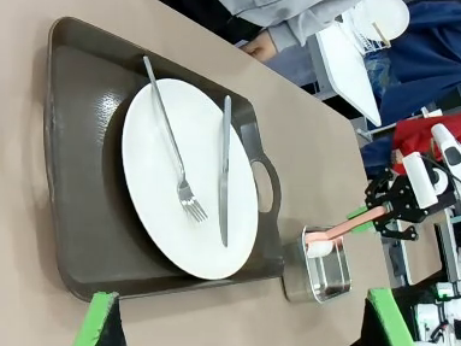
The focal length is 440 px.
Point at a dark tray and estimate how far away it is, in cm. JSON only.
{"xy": [106, 251], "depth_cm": 41.0}
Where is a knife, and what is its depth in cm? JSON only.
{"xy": [226, 112], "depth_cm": 62.0}
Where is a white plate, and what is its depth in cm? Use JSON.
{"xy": [191, 245], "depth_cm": 50.4}
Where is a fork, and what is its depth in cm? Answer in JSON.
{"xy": [188, 203], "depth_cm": 51.6}
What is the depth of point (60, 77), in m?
0.42
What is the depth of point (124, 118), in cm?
48.0
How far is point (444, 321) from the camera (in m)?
2.03
